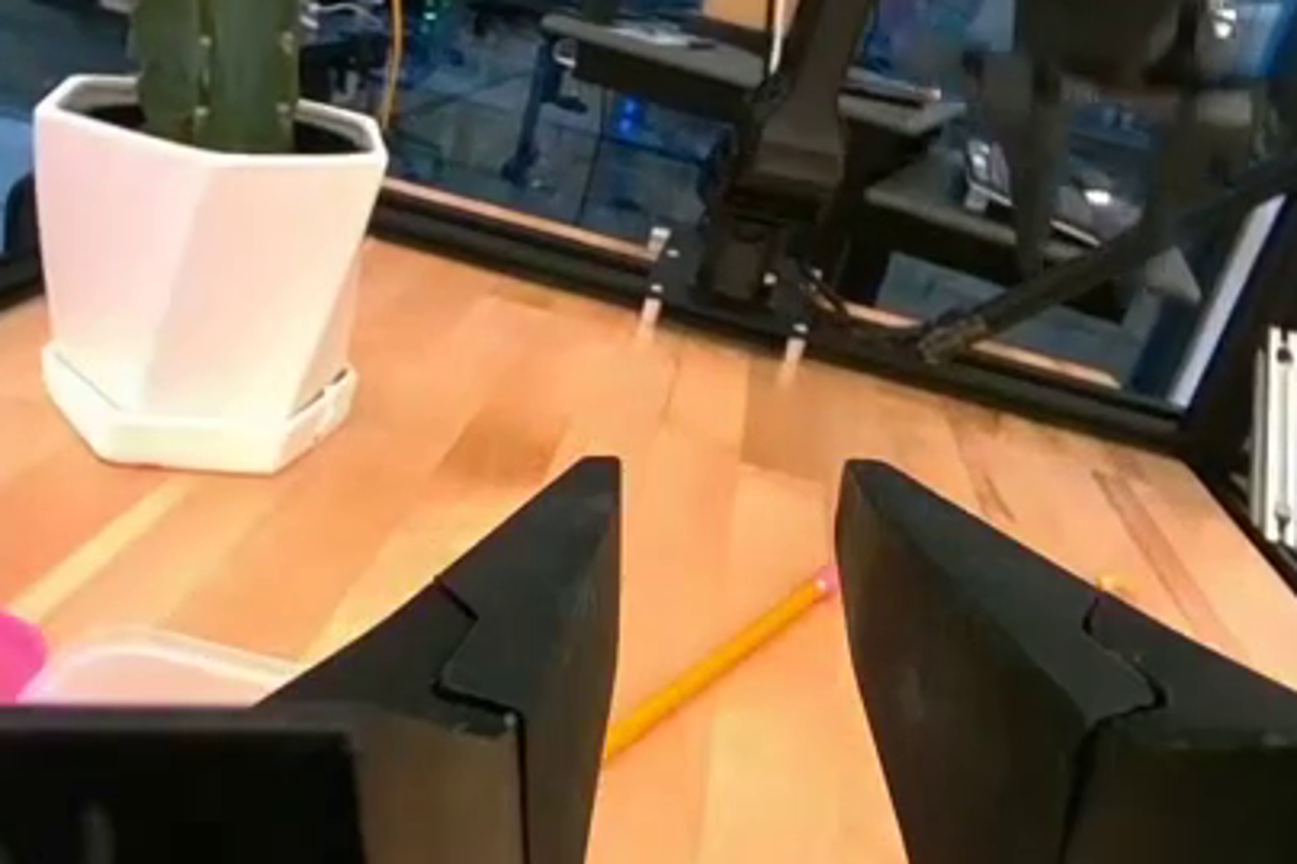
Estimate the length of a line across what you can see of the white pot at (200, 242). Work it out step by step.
Real size ≈ 12.0 cm
Edges: (42, 259), (351, 300)
Apparent size = √((351 - 42)² + (300 - 259)²) = 312 px
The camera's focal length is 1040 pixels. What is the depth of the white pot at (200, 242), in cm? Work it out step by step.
Depth = focal length · real size / apparent size = 1040 · 12.0 / 312 = 40.0 cm
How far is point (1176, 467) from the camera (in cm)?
74.5
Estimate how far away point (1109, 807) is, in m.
0.055
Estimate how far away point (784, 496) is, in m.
0.548
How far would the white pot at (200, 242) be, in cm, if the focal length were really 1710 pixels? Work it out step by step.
Depth = focal length · real size / apparent size = 1710 · 12.0 / 312 = 65.8 cm
